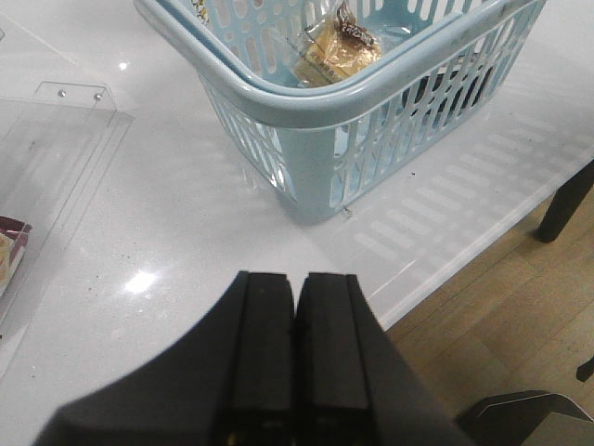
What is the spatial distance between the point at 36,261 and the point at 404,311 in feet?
1.08

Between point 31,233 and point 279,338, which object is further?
point 31,233

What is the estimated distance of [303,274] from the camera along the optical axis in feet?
1.28

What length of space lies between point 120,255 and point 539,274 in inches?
46.11

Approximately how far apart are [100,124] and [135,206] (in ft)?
0.41

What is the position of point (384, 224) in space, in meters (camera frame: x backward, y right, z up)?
(-0.411, 0.079, -0.020)

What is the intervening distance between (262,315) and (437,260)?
0.32m

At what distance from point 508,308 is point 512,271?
0.357ft

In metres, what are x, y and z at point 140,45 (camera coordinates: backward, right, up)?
(-0.574, -0.197, 0.197)

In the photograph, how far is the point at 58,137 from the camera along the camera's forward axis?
0.50 metres

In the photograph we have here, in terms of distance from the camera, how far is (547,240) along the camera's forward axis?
1292 mm

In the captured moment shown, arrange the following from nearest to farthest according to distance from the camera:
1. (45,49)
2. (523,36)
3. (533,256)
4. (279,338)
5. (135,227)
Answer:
(279,338), (523,36), (135,227), (45,49), (533,256)

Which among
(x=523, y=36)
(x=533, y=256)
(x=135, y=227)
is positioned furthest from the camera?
(x=533, y=256)

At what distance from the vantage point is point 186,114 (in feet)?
1.65

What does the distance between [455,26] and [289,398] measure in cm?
25.1

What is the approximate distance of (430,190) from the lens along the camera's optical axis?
0.43 m

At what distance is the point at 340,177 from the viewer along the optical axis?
38.3 centimetres

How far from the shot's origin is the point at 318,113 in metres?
0.25

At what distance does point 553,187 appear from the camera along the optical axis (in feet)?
1.37

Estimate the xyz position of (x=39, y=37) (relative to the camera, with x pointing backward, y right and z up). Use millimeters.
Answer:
(-601, -338, 216)

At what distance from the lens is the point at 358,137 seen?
1.180 feet

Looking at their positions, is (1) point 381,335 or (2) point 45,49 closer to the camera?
(1) point 381,335

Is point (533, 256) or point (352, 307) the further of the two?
point (533, 256)
